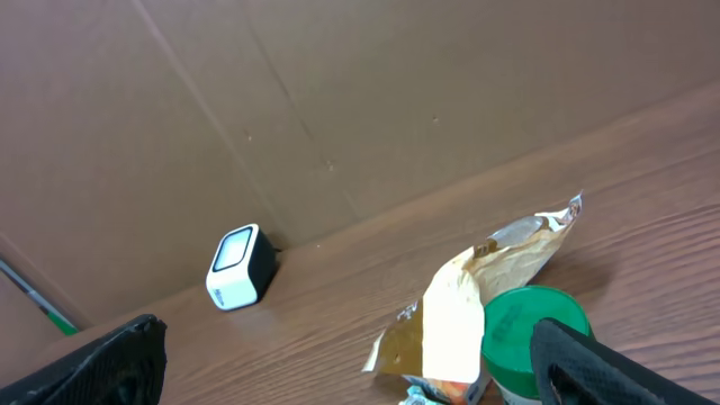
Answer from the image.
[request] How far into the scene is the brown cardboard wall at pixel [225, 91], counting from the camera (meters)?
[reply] Approx. 0.605 m.
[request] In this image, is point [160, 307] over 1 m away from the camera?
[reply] No.
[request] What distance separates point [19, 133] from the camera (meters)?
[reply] Approx. 0.697 m.
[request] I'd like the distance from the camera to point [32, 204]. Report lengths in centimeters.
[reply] Approx. 77.7 cm.
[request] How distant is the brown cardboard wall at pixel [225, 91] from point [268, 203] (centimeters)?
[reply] Approx. 21.1 cm.
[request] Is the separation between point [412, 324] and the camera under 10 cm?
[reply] No.
